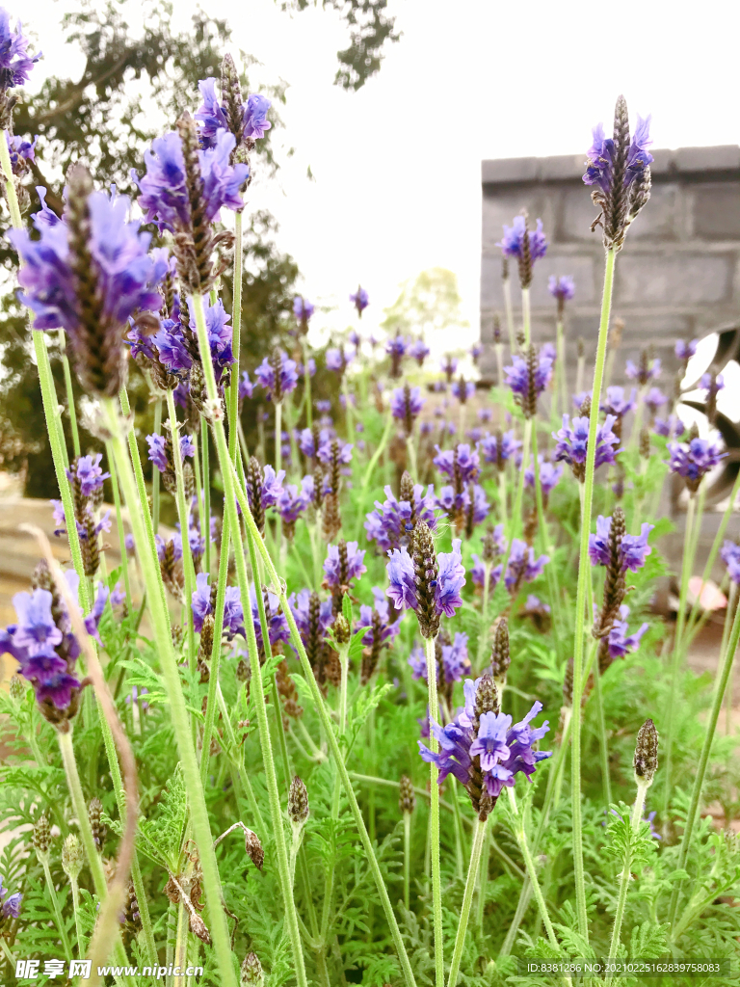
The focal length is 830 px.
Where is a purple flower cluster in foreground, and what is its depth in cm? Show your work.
Pixel: (487, 745)
Edge pixels: (418, 744), (549, 752)
Size in the image = sqrt((549 - 418)**2 + (752 - 744)**2) = 131 px
Real size ~ 4.2 cm
Distance = focal length * real size / size in the image = 830 * 4.2 / 131 = 26.6 cm
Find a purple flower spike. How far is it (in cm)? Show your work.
Pixel: (579, 444)
Edge pixels: (556, 448), (618, 440)
Size in the image = sqrt((618 - 556)**2 + (448 - 440)**2) = 63 px
Real size ~ 3.2 cm
Distance = focal length * real size / size in the image = 830 * 3.2 / 63 = 42.2 cm
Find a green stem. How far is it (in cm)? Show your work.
Pixel: (581, 590)
Edge pixels: (586, 941), (611, 250)
Size in the image = sqrt((611 - 586)**2 + (941 - 250)**2) = 691 px
Real size ~ 27.4 cm
Distance = focal length * real size / size in the image = 830 * 27.4 / 691 = 32.9 cm
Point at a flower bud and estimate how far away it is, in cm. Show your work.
Pixel: (646, 754)
Edge pixels: (644, 786), (648, 720)
Size in the image = sqrt((648 - 644)**2 + (786 - 720)**2) = 66 px
Real size ~ 2.5 cm
Distance = focal length * real size / size in the image = 830 * 2.5 / 66 = 31.4 cm
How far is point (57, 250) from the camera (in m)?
0.20
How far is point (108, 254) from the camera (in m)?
0.20
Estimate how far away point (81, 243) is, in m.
0.19
